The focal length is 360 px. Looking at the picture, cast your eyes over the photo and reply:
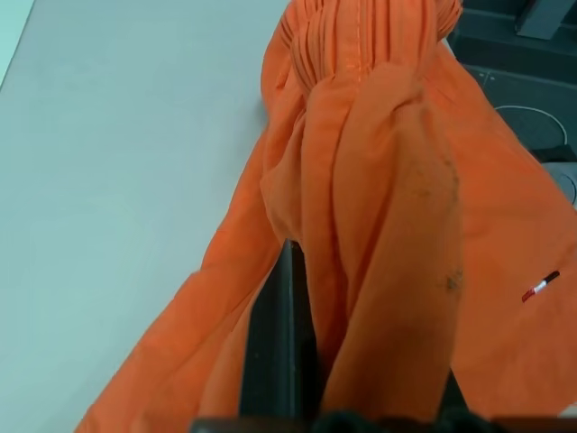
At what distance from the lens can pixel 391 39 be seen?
0.316 ft

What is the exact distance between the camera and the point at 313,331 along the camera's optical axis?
71mm

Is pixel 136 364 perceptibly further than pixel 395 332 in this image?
Yes

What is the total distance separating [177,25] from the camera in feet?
1.057

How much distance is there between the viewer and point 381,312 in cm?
7.1

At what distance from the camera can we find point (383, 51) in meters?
0.095

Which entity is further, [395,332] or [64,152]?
[64,152]

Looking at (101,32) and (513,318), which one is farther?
(101,32)

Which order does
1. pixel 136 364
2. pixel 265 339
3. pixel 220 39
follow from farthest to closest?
1. pixel 220 39
2. pixel 136 364
3. pixel 265 339

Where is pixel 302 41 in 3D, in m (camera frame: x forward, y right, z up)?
(0.107, 0.005, 0.053)

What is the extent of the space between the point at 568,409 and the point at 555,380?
0.011m

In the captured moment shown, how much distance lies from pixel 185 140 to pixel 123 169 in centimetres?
4.7

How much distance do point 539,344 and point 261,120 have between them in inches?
8.49

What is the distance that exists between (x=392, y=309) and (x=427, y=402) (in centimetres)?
1.8

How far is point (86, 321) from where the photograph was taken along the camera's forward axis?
19.6 cm

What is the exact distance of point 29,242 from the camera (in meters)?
0.218

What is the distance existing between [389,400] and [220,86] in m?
0.269

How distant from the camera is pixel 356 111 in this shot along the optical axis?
3.08 inches

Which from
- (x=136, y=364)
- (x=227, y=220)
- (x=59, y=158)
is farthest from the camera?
(x=59, y=158)

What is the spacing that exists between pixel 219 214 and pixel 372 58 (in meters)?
0.155

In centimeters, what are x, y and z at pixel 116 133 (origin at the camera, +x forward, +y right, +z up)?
(26.0, -12.4, 6.1)

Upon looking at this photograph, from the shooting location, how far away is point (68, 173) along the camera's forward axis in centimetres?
24.3

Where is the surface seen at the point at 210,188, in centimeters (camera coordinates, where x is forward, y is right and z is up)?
(23.8, -5.0, 1.8)
